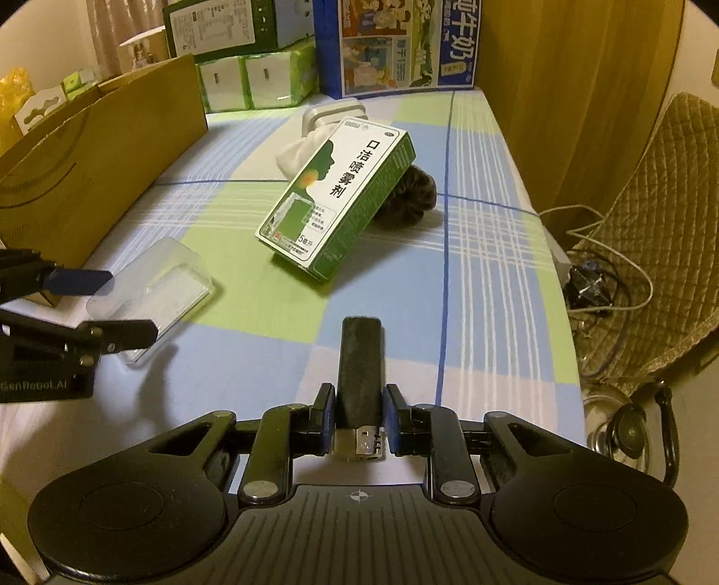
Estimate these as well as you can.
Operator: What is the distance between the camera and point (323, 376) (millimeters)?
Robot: 182 millimeters
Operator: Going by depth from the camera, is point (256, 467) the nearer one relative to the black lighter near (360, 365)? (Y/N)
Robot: Y
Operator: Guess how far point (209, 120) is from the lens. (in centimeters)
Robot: 44.0 centimeters
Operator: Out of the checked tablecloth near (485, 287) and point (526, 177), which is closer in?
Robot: the checked tablecloth near (485, 287)
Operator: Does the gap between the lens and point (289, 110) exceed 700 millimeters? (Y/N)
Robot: N
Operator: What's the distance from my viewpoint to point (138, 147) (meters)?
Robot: 0.283 meters
